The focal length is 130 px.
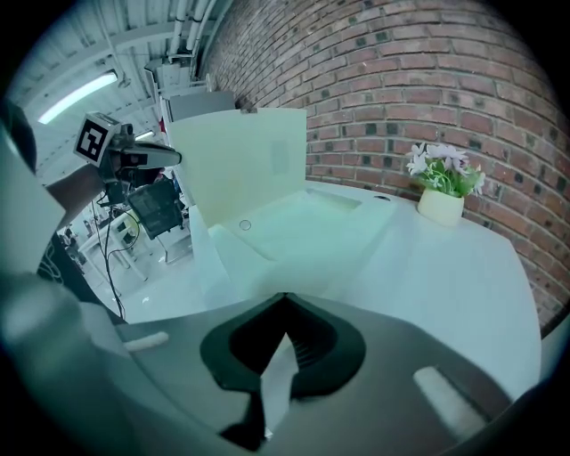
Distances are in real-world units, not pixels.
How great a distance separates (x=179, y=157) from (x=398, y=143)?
0.606 m

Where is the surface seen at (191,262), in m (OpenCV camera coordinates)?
(-1.116, 0.417, 1.422)

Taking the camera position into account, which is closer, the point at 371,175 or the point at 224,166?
the point at 224,166

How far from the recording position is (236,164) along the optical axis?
0.849 feet

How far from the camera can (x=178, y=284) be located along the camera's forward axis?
3.748 ft

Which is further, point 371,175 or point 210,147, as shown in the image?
point 371,175

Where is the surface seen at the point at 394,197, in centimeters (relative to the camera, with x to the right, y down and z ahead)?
(38.8, -10.8, 38.5)

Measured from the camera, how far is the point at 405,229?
9.48 inches

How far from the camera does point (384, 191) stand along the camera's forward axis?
17.36 inches

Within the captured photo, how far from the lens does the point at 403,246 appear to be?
0.668ft

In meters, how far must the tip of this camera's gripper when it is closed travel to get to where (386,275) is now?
0.172

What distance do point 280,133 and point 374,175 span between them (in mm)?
400

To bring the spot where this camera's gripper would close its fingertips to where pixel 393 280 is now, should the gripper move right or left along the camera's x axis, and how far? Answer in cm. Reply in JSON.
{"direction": "right", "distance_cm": 16.7}

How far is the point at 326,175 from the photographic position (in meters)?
0.626

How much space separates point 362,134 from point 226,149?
19.06 inches

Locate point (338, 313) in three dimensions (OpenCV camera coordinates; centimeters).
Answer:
(3.3, 5.1, 6.9)

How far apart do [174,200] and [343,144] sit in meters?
1.874

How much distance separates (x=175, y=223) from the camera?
1.454 metres

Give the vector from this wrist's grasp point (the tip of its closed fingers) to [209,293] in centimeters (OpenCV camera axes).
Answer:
(-10.7, 4.8, 7.3)

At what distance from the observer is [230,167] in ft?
0.840

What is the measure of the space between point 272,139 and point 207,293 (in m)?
0.328

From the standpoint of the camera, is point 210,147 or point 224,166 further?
point 224,166

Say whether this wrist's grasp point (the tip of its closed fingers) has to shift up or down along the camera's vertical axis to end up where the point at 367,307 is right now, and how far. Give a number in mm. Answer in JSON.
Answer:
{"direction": "down", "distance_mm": 46}

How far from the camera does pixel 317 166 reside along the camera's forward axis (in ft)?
2.105

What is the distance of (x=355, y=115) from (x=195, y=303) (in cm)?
162.2

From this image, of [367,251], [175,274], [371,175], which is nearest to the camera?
[367,251]

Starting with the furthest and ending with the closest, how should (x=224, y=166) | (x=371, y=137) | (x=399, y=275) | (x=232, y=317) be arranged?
1. (x=371, y=137)
2. (x=224, y=166)
3. (x=399, y=275)
4. (x=232, y=317)
